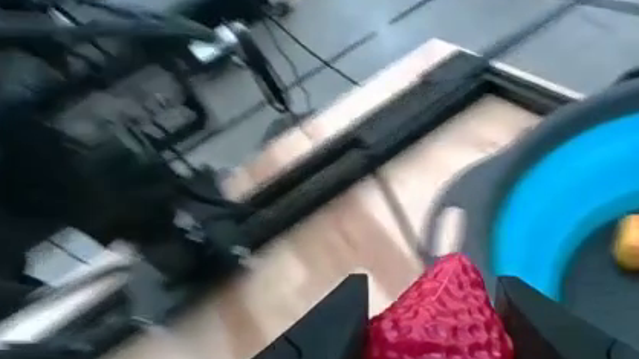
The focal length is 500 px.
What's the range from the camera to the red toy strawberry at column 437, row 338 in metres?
0.083 m
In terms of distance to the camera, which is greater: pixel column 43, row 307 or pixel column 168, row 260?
pixel column 43, row 307
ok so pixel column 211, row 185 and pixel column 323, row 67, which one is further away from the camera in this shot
pixel column 323, row 67
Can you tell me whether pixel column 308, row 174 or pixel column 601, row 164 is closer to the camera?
pixel column 601, row 164
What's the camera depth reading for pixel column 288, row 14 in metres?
3.875 m
